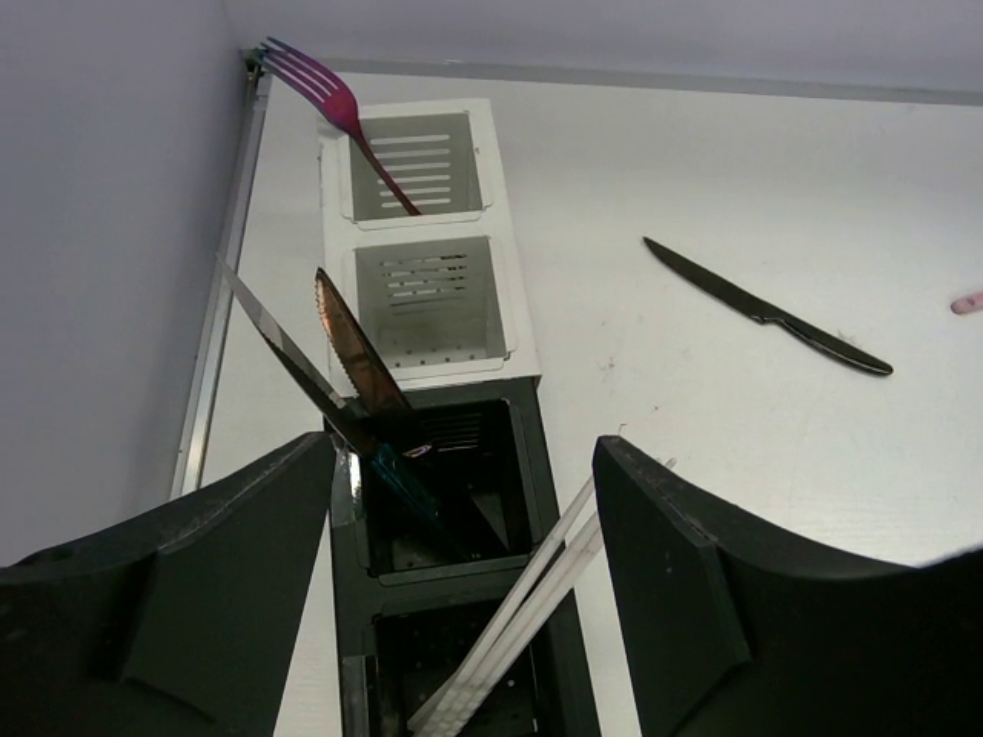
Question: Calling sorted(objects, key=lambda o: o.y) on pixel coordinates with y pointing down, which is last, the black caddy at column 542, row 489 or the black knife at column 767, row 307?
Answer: The black caddy

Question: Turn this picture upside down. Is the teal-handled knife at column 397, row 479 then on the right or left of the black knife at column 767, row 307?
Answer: Right

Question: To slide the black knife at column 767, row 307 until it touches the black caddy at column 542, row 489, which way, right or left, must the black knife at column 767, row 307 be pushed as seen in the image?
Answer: Left

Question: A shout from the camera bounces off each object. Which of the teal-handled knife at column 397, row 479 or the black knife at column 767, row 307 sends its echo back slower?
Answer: The black knife

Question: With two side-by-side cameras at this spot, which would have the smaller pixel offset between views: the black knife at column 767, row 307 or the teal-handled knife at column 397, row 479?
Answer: The black knife

